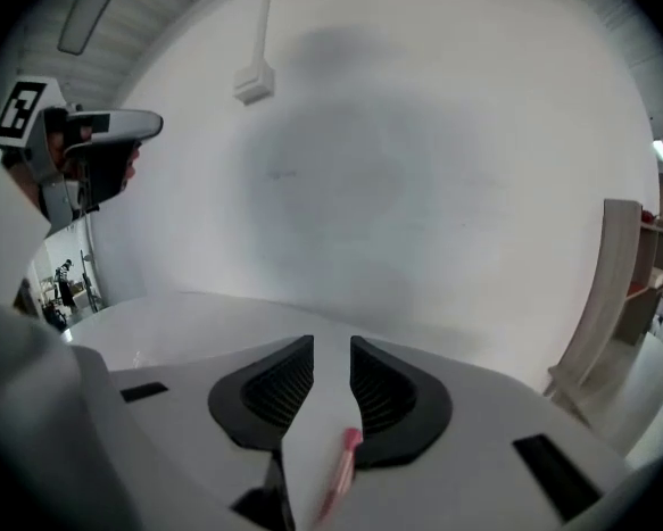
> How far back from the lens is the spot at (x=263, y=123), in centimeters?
31.1 cm
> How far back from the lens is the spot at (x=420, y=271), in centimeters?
33.0 cm
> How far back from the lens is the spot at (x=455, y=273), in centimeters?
31.3 cm
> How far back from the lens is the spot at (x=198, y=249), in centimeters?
46.1 cm
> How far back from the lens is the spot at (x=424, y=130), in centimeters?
24.8 cm
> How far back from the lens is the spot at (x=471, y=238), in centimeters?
28.5 cm
